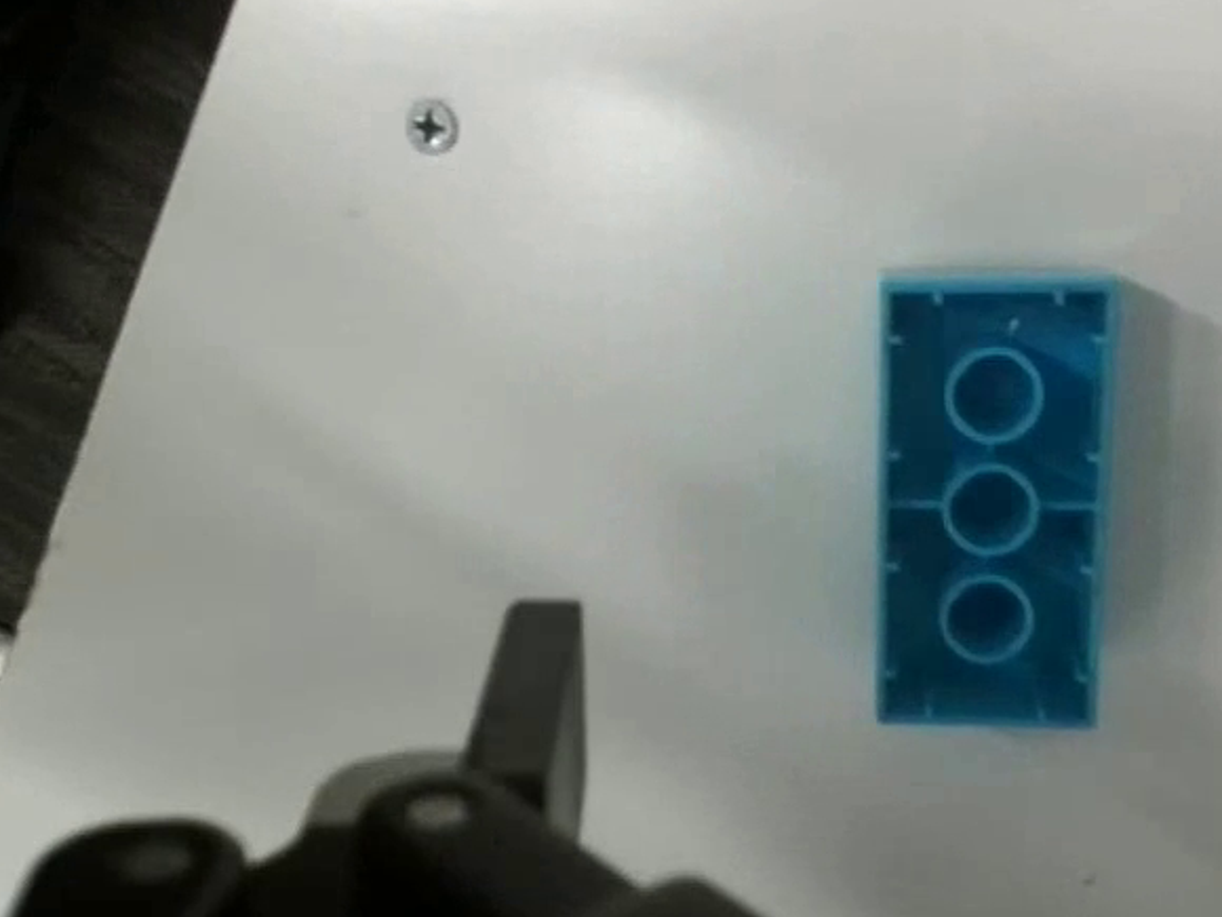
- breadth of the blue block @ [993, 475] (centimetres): 3.1
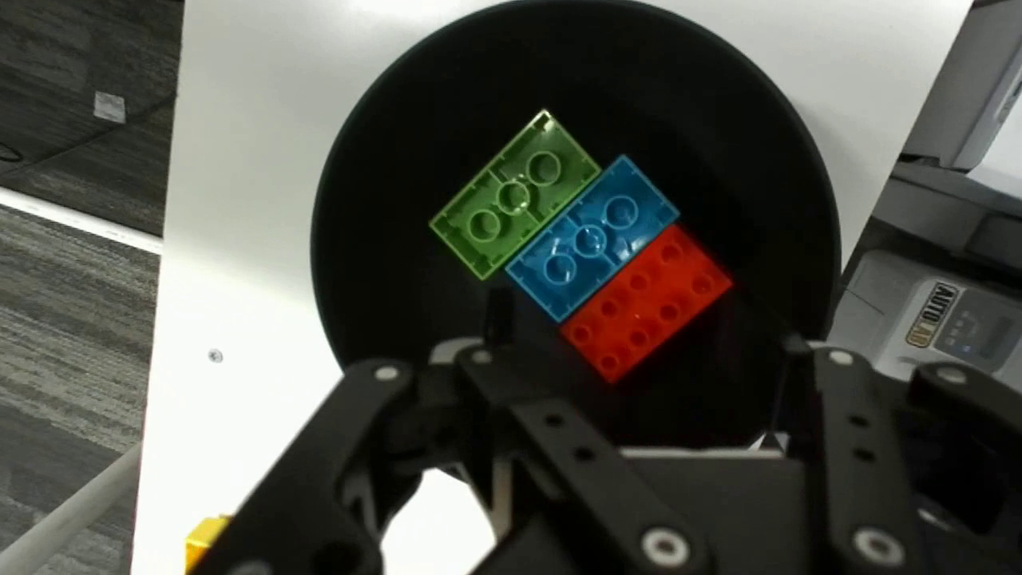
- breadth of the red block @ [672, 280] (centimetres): 2.9
